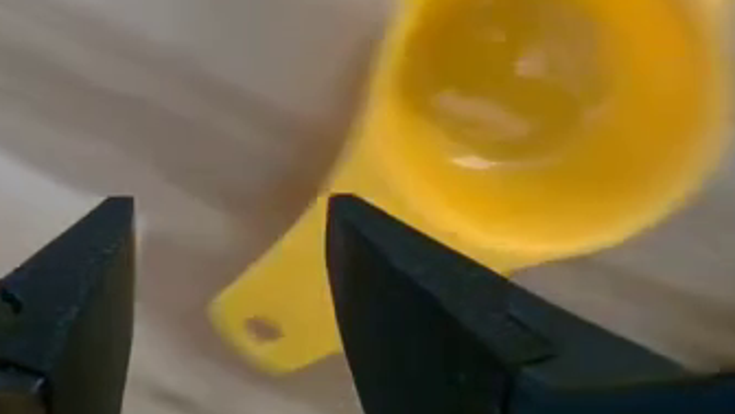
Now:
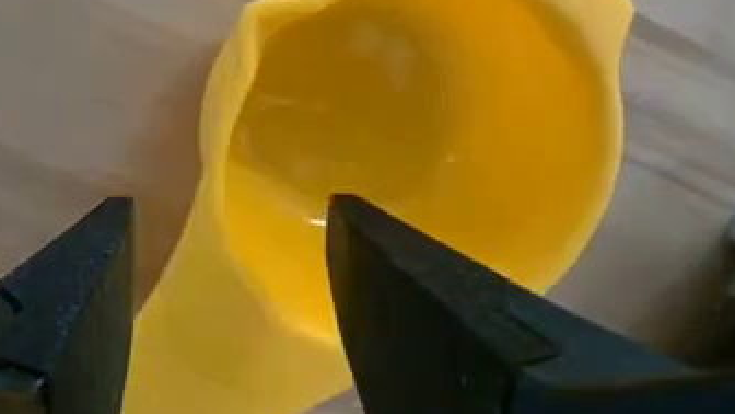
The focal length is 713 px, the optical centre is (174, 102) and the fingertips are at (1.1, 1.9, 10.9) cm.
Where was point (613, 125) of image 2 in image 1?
[716, 89]
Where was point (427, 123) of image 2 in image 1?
[575, 81]
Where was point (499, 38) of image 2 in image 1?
[634, 5]
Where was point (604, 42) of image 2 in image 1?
[703, 13]
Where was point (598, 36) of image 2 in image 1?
[697, 7]
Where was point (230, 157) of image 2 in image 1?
[392, 100]
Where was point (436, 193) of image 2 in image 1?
[582, 141]
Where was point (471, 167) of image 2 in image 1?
[608, 121]
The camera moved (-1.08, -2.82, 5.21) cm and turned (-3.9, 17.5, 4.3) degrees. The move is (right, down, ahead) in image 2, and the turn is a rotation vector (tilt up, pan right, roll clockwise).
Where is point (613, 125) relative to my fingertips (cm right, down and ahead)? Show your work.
Same point in image 1: (716, 89)
Lens distortion: small
Without the rotation = (716, 89) rotated by (3.9, -17.5, -4.3) degrees = (428, 19)
Disparity in x = 428 - 613 = -185 px
Pixels from centre = 428 - 174 = 254 px
Depth = (focal length * move right - pixels from centre * move ahead) / disparity = (713 * (-1.08) - 254 * 5.21) / (-185) = (-770.04 - 1323.34) / (-185) = -2093.38 / (-185) = 11.3 cm
Right of the camera = (x - centre x) * depth / focal length = (613 - 174) * 11.3 / 713 = 7.0 cm
Down from the camera = (y - centre y) * depth / focal length = (125 - 102) * 11.3 / 713 = 0.4 cm
From the fingertips = (right, down, depth) - fingertips = (7.0, 0.4, 11.3) - (1.1, 1.9, 10.9) = (5.9, -1.5, 0.4) cm
Between the fingers? no
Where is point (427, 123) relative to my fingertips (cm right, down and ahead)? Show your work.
Same point in image 1: (575, 81)
Lens distortion: small
Without the rotation = (575, 81) rotated by (3.9, -17.5, -4.3) degrees = (321, 18)
Disparity in x = 321 - 427 = -106 px
Pixels from centre = 321 - 174 = 147 px
Depth = (focal length * move right - pixels from centre * move ahead) / disparity = (713 * (-1.08) - 147 * 5.21) / (-106) = (-770.04 - 765.87) / (-106) = -1535.91 / (-106) = 14.5 cm
Right of the camera = (x - centre x) * depth / focal length = (427 - 174) * 14.5 / 713 = 5.1 cm
Down from the camera = (y - centre y) * depth / focal length = (123 - 102) * 14.5 / 713 = 0.4 cm
From the fingertips = (right, down, depth) - fingertips = (5.1, 0.4, 14.5) - (1.1, 1.9, 10.9) = (4.0, -1.5, 3.6) cm
Between the fingers? no
